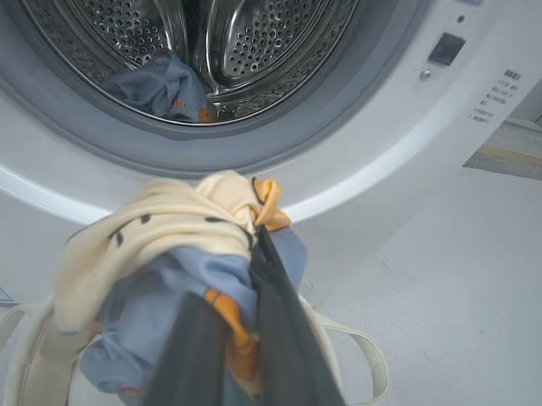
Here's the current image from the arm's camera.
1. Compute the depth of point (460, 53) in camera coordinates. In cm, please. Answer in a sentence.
The depth of point (460, 53) is 23.0 cm.
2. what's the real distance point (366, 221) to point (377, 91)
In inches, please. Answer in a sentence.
The distance of point (366, 221) from point (377, 91) is about 6.7 in.
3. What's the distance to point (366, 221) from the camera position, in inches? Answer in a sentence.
The distance between the lens and point (366, 221) is 14.2 in.
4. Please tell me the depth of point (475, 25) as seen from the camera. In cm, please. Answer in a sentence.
The depth of point (475, 25) is 21.5 cm.
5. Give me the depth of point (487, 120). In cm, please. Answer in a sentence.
From where the picture was taken, point (487, 120) is about 27.0 cm away.
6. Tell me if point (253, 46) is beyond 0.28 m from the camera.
Yes.
